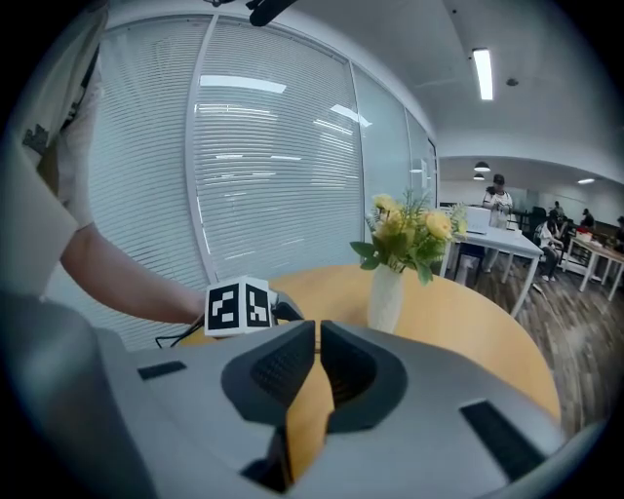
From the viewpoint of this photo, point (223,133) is 49.0 cm away.
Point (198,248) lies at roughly 54.8 cm from the camera.
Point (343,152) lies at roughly 91.4 cm from the camera.
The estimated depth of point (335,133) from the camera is 84.1 cm.
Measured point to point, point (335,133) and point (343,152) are 14.4 cm apart.
